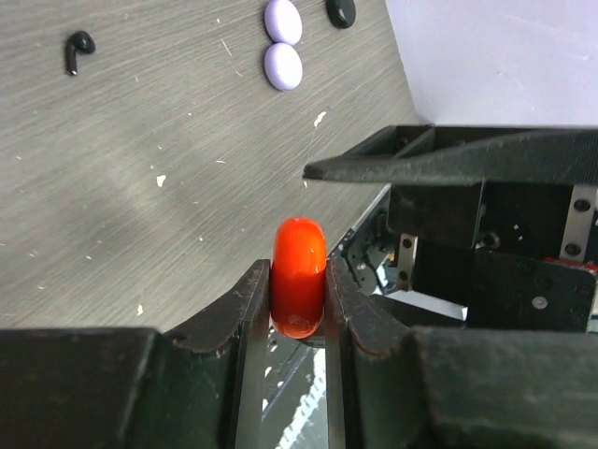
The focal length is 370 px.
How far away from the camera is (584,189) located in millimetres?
159

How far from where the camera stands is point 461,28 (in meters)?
0.601

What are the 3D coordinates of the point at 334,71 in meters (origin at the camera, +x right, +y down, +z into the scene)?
(0.047, -0.207, 0.489)

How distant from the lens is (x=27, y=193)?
235mm

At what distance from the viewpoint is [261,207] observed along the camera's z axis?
0.387m

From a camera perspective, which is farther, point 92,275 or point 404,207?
point 92,275

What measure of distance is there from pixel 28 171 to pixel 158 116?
0.347ft

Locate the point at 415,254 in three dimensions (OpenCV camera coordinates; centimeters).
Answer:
(6.7, 1.7, 21.3)

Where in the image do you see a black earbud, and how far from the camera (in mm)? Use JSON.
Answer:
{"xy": [78, 48], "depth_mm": 254}

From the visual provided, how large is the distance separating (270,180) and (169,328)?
0.181m

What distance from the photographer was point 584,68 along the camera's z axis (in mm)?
545

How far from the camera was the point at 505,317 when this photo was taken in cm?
17.8

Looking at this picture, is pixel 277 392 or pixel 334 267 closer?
pixel 334 267

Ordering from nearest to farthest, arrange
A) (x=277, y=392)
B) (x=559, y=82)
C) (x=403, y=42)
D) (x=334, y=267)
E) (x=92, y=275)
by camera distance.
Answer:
(x=334, y=267)
(x=92, y=275)
(x=277, y=392)
(x=559, y=82)
(x=403, y=42)

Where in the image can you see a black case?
(341, 12)

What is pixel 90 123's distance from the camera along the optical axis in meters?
0.264

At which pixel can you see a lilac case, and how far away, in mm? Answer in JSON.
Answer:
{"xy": [282, 65], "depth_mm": 387}

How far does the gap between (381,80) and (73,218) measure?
49.6cm

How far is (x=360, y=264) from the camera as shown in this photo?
1.681 ft

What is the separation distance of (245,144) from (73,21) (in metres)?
0.169
